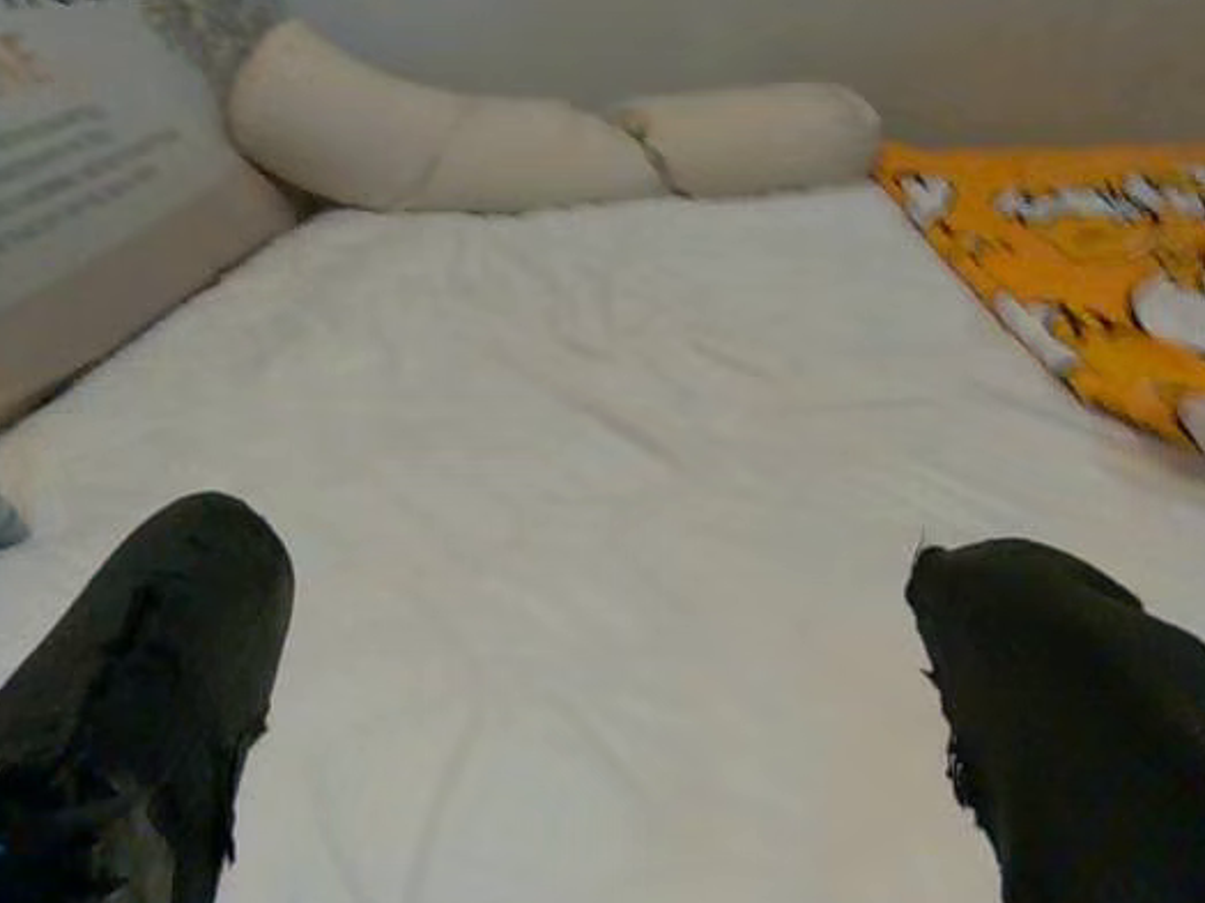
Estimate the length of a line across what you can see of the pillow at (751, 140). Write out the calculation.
True size ≈ 25.5 cm
Edges: (648, 151), (879, 128)
Apparent size = √((879 - 648)² + (151 - 128)²) = 232 px
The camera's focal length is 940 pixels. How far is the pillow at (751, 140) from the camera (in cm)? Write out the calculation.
Depth = focal length × true size / apparent size = 940 × 25.5 / 232 = 103.3 cm
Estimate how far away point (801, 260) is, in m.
0.838
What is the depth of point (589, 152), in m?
1.048
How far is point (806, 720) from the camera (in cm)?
37.6
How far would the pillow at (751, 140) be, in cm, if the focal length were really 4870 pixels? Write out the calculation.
Depth = focal length × true size / apparent size = 4870 × 25.5 / 232 = 535.3 cm
